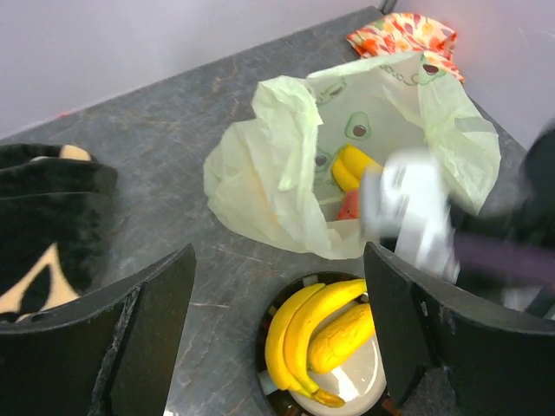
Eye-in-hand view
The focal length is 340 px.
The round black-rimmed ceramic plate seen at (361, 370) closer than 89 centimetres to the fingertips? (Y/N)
Y
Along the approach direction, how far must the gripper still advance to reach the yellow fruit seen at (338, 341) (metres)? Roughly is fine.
0.06 metres
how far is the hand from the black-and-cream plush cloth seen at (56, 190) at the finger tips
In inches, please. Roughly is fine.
15 inches
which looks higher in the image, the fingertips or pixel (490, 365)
the fingertips
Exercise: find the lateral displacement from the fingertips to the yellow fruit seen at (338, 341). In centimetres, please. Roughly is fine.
7 centimetres to the right
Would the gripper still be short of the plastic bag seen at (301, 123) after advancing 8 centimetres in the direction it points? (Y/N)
Y
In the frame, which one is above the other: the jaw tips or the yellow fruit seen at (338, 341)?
the jaw tips
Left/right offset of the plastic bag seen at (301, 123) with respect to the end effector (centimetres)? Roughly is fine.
2 centimetres to the right
